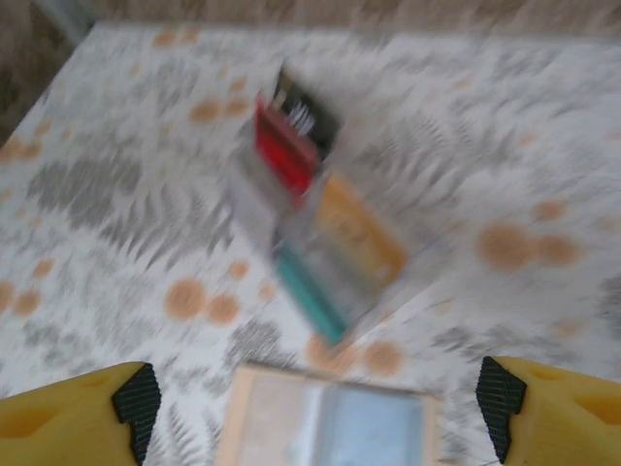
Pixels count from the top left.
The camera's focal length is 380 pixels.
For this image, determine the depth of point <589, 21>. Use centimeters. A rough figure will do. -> 42
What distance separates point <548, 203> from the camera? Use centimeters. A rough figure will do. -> 34
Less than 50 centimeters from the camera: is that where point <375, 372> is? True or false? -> True
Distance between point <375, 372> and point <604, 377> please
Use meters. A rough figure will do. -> 0.16
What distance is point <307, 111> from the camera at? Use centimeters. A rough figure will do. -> 30
